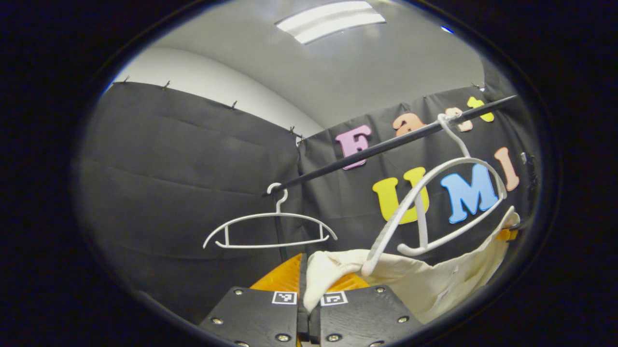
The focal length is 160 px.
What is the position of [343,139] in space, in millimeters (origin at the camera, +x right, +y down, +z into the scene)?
(270, -322, 1161)

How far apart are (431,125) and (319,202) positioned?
0.913 m

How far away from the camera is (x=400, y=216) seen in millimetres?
103

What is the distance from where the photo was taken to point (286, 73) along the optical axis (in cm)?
166.2

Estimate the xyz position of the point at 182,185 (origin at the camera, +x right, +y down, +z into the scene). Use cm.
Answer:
(-62.0, 6.0, 57.1)

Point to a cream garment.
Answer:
(425,279)

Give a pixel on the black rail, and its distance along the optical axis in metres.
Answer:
(386, 147), 0.252 metres

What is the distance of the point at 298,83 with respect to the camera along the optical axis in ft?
6.128

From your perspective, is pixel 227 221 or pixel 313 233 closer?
pixel 227 221

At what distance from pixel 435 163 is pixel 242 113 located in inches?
55.64

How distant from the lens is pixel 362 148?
1.030m

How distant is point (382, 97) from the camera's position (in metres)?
2.140

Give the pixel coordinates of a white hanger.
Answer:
(434, 202)

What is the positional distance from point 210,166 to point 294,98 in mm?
1966

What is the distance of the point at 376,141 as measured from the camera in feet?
3.220

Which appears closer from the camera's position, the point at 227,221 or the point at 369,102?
the point at 227,221

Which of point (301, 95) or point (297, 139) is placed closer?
point (297, 139)

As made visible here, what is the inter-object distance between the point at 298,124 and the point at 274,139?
91.1 cm

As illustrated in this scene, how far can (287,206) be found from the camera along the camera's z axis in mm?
1001

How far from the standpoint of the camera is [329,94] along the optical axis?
213.2cm
